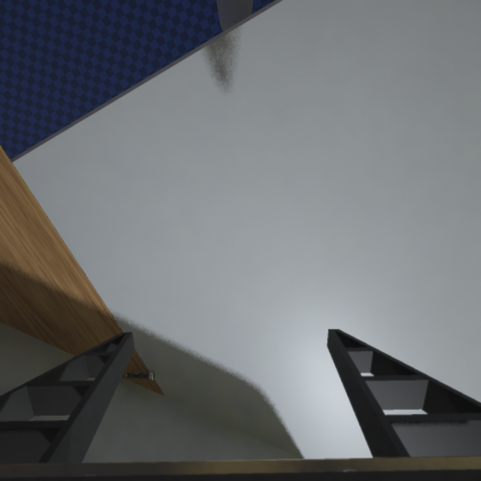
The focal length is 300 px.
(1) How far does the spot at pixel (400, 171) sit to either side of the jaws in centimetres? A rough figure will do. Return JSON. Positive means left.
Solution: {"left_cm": -8}
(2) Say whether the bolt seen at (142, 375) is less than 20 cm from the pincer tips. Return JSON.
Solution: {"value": true}
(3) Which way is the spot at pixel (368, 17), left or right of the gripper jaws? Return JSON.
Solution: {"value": "right"}
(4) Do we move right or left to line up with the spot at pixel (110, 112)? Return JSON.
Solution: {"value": "left"}
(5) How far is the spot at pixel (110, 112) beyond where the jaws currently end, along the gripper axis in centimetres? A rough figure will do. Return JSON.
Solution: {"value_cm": 7}
